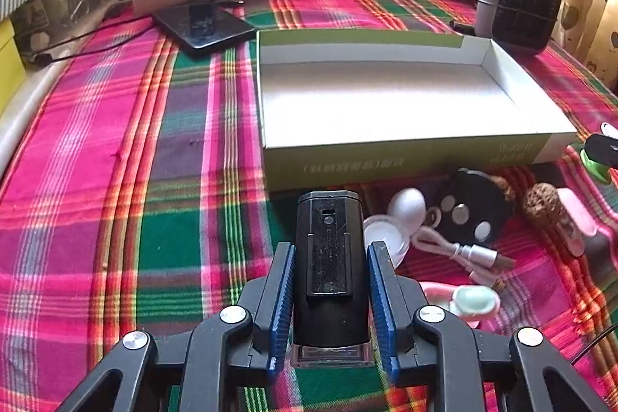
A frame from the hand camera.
Input: If the walnut were pushed sideways toward the image's nearest edge, would it go left or right?
Output: Right.
Input: If you faced the camera, which of your ears, right or left, would be farther from the shallow white-lined box at (x=405, y=148)?
Output: Right.
Input: Would a student be correct in claiming the camera is closer to the walnut than to the dark phone?
Output: Yes.
Input: After a horizontal mirror of the image, is the dark phone found to the right or left of the walnut?
Output: Right.
Input: Swinging the camera to the left, is the dark phone lost from view later or earlier than the middle of the current shot?
Output: Later.
